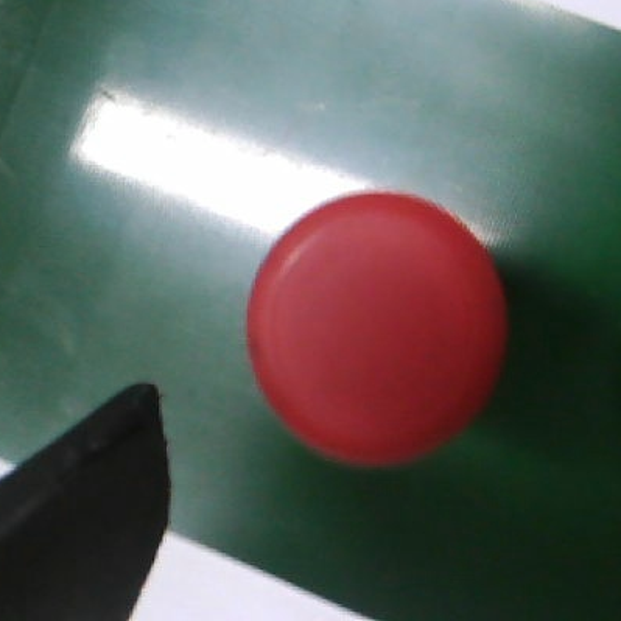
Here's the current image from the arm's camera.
Q1. wrist cam: the round red-capped push button above or below the jaws' center line, how far
Roughly is fine.
A1. Shift 2 cm up to line up.

Q2. How far do I shift left or right to line up with the round red-capped push button? Roughly is fine.
A2. 1 cm to the left or so.

